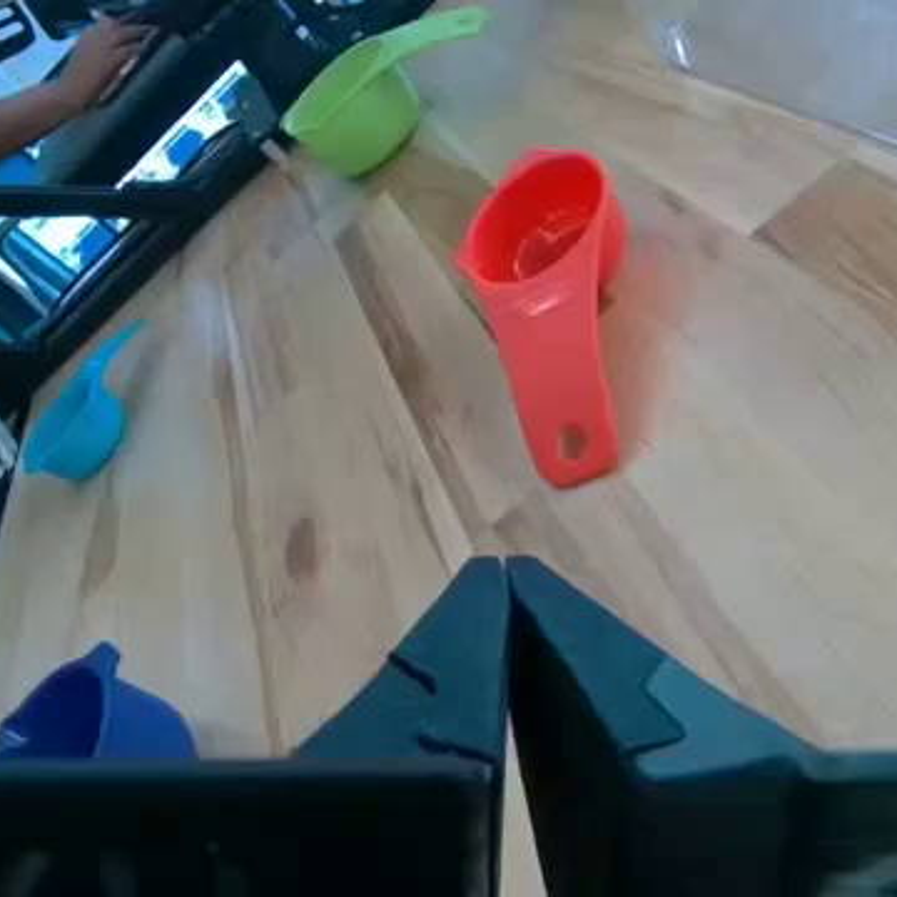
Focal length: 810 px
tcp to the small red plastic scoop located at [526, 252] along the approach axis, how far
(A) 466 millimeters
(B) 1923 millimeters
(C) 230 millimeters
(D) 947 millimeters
C
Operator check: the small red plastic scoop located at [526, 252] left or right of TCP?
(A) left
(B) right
B
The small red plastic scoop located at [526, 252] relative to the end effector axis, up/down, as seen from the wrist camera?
up 17 millimeters
